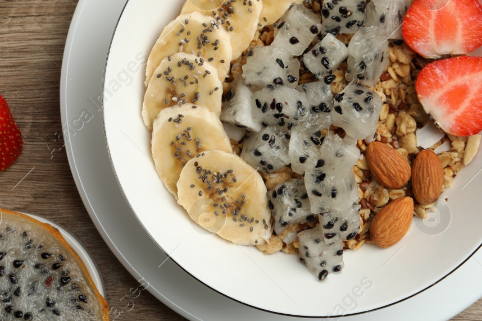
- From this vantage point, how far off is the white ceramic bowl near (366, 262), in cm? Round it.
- Approximately 29 centimeters.
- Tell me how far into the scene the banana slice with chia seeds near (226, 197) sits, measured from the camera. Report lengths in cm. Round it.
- It's about 28 centimeters away.
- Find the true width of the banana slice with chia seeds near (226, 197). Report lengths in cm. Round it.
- Maybe 3 centimeters.
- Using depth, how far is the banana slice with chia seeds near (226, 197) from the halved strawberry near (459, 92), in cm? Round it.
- ~10 centimeters
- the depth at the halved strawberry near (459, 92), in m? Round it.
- Estimated at 0.29 meters.
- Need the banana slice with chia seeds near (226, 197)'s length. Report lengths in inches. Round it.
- I'd guess 2 inches.
